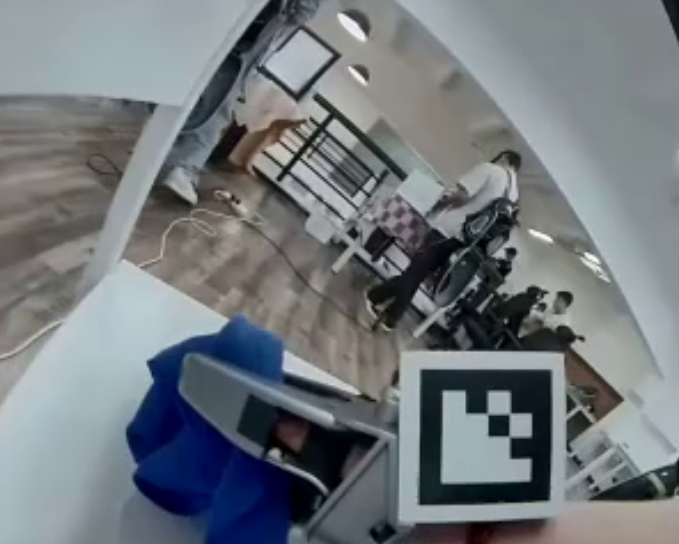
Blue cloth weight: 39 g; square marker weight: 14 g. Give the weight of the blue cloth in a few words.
39 g
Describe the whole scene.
A tilted wide-angle view shows a grey gripper part, a blue cloth and a square black-and-white marker in the foreground, with a white surface below. Behind them is a room with a wood-look floor, hanging lamps, loose cables and several people, including one in a white top standing by a table with a checkered covering.
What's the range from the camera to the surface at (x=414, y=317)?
3.5 m
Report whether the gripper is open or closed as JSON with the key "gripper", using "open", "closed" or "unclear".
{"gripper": "unclear"}
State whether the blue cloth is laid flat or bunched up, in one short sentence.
The blue cloth is bunched up.
